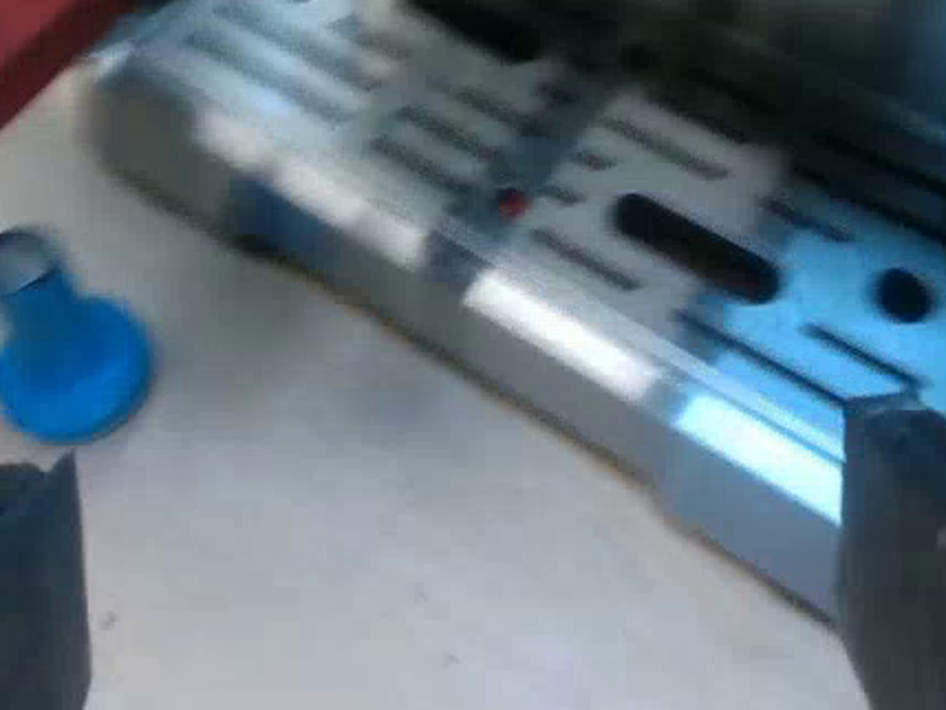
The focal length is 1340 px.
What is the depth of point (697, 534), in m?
0.398
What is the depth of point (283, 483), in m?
0.414
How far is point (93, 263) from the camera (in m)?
0.463
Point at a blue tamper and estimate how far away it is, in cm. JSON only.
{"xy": [69, 373], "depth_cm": 41.8}
